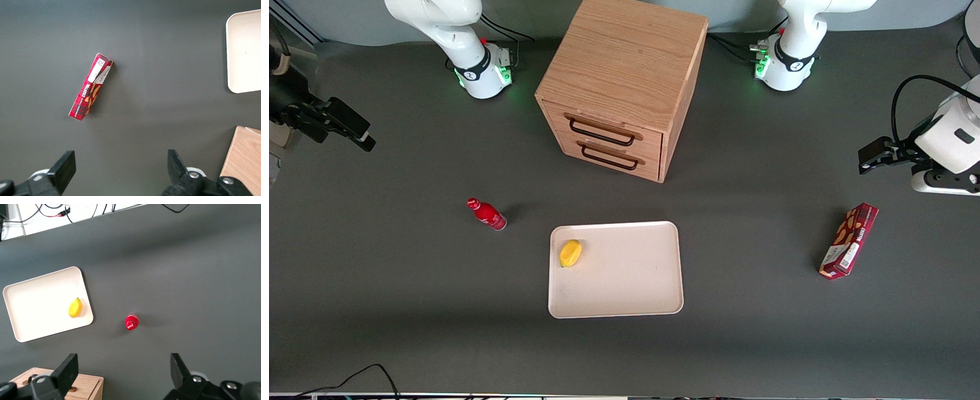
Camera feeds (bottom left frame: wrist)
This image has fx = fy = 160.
Q: For the tray near 37,310, is its width over 50 centimetres? Write 1 for yes and 0 for no.
A: 0
Q: The tray near 37,310 is how far from the camera?
A: Approximately 70.3 centimetres.
